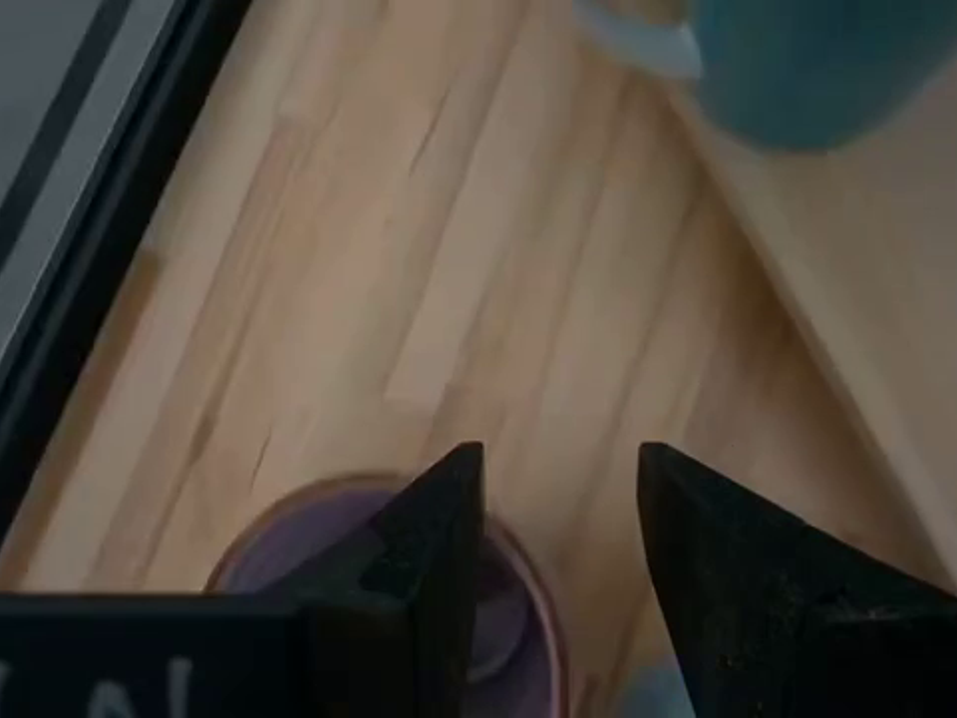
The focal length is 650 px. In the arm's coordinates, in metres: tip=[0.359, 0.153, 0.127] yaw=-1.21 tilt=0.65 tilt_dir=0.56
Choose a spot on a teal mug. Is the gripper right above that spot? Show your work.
Teal mug: at (802, 68)
Going straight down, the gripper lands at: (597, 519)
Offset right in the image ≈ 0.060 m
Offset up in the image ≈ 0.108 m
Image right, in the arm's axes = (cos(yaw), sin(yaw)) = (cos(-1.21), sin(-1.21)) = (0.353, -0.936)
Image up, in the arm's axes = (-sin(yaw), cos(yaw)) = (0.936, 0.353)
Move = offset right * image right + offset up * image up = 0.060 * (0.353, -0.936) + 0.108 * (0.936, 0.353) = (0.122, -0.018) m
Target = tip + move = (0.359, 0.153) + (0.122, -0.018) = (0.481, 0.135) m
Length of the move = sqrt(0.122^2 + (-0.018)^2) = 0.123 m
Lined up (within 0.02 m)? 0.123 >= 0.02, so no
